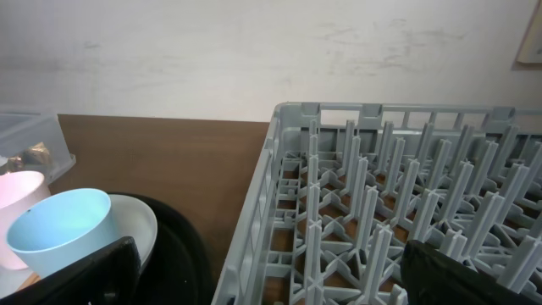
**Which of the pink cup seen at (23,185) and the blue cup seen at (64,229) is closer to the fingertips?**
the blue cup

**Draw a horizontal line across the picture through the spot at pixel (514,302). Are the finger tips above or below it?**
above

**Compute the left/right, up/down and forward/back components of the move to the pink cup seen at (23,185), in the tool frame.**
left 10.2 inches, down 3.1 inches, forward 6.8 inches

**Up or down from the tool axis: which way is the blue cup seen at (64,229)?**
down

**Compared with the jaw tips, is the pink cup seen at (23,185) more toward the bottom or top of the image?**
top

